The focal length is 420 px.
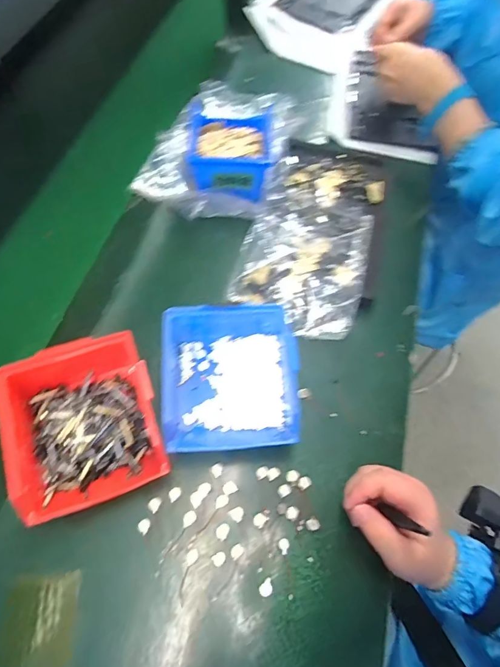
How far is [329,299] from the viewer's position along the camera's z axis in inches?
19.07

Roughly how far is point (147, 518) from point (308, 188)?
43.5 centimetres

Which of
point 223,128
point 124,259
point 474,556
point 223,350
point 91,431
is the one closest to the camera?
point 474,556

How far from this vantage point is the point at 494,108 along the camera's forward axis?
0.59 metres

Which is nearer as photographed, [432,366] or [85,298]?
[85,298]

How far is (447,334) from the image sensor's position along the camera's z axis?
913 mm

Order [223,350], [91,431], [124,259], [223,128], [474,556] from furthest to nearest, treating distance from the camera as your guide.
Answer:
[223,128], [124,259], [223,350], [91,431], [474,556]

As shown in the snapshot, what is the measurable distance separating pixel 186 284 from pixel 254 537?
299 millimetres

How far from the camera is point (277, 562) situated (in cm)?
36.1

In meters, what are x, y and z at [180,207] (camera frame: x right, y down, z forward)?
(-0.088, -0.160, 0.530)

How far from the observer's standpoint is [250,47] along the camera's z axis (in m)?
0.75

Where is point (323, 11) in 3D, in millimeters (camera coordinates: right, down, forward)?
(139, -608, 787)

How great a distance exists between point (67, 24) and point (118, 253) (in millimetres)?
575

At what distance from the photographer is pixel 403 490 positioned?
0.32m

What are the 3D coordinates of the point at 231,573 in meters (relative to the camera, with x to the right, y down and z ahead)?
(-0.016, 0.207, 0.359)

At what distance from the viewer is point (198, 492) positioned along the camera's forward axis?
39.2 cm

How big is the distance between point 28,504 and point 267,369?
249 mm

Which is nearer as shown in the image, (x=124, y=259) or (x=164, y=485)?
(x=164, y=485)

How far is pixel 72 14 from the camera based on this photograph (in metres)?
0.77

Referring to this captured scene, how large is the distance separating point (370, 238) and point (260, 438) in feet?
0.96

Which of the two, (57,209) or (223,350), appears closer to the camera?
(223,350)

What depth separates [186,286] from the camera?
52.2 cm

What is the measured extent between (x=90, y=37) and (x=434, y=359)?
45.15 inches
